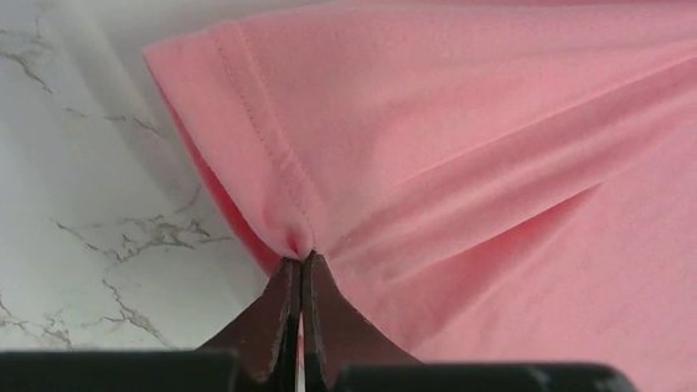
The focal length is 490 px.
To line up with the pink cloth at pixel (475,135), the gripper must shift right.
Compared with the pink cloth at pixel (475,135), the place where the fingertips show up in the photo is lower.
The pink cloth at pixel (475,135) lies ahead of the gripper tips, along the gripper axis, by 40 mm.
